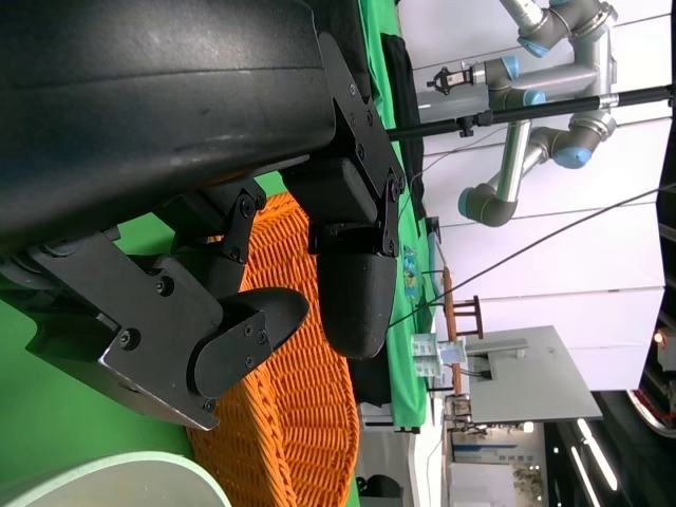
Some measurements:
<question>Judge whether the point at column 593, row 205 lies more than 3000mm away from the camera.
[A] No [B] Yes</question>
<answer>[A] No</answer>
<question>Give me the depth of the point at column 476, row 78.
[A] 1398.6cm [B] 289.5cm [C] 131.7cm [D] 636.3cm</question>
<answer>[C] 131.7cm</answer>
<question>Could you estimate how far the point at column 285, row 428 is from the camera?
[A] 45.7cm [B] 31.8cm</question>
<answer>[A] 45.7cm</answer>
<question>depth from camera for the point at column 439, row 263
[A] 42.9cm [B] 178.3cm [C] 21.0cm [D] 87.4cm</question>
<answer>[B] 178.3cm</answer>
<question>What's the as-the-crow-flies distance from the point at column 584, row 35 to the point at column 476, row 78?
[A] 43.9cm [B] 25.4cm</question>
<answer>[A] 43.9cm</answer>
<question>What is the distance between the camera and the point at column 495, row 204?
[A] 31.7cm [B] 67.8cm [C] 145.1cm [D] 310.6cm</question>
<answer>[C] 145.1cm</answer>
